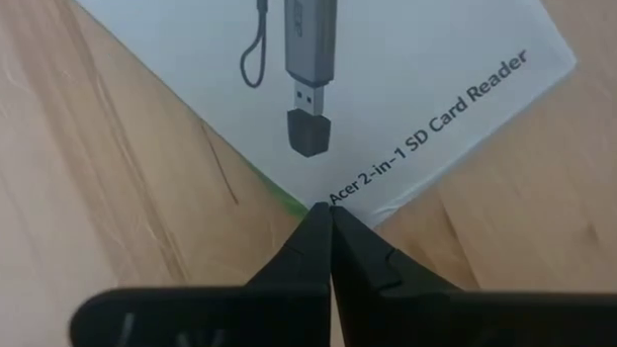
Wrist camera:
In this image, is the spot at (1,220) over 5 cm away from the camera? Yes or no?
Yes.
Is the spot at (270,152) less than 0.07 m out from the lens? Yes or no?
No.
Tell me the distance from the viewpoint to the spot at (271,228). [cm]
11.0
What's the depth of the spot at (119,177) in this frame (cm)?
10.8
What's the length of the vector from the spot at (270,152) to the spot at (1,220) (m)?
0.093
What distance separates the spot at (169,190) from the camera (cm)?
10.9
